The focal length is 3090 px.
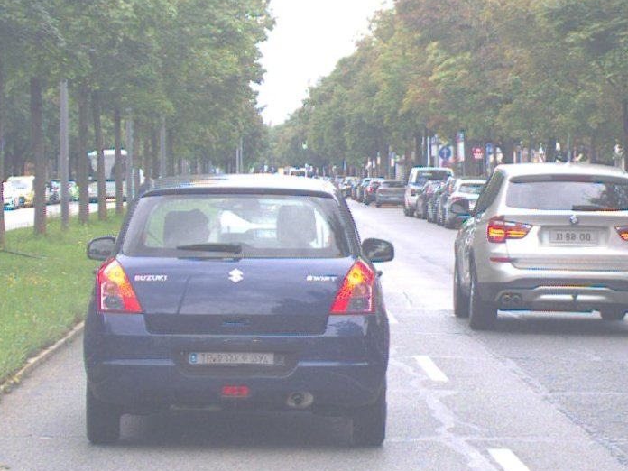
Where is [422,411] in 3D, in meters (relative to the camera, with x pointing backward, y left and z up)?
(-19.81, -0.70, -1.12)

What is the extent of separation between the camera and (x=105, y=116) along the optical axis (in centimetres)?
6967

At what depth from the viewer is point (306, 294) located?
16033 millimetres

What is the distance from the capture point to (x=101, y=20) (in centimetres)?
4678

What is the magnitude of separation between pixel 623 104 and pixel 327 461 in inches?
2430

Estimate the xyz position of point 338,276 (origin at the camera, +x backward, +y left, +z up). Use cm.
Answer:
(-1616, -13, -22)

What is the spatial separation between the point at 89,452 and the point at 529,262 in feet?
42.8

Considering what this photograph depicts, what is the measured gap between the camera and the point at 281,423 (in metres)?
16.9

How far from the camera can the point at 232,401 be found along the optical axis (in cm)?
1602

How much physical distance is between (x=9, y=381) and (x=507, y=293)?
34.0ft

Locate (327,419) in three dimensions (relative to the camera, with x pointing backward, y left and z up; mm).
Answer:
(-16144, -67, -952)

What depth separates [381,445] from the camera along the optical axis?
1639cm

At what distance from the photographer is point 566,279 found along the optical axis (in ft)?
95.1

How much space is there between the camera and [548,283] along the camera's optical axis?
95.2 feet

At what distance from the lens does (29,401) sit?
2000cm

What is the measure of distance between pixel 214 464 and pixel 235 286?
924 millimetres
